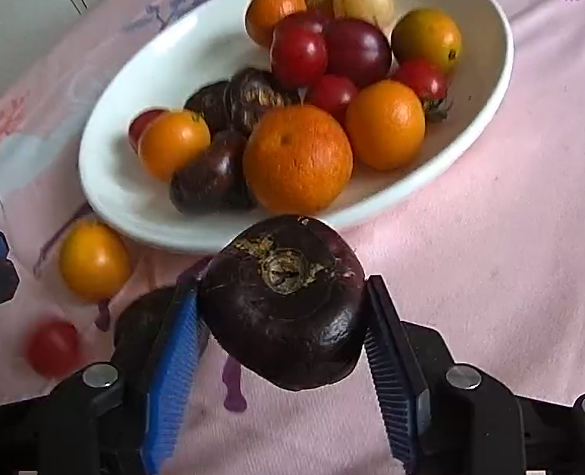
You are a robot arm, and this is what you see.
Compare the depth of pixel [121, 246] and pixel [22, 256]; which is closer to the camera?
pixel [121, 246]

Pixel [410, 189] farther than pixel [171, 328] by? In m, please. No need to be exact.
0.07 metres

Pixel [548, 369] and pixel [483, 437]: which is further from the camera?
pixel [548, 369]

How far off is pixel [20, 248] from whoever took this picture? In m, please. No need to be exact.
0.27 metres

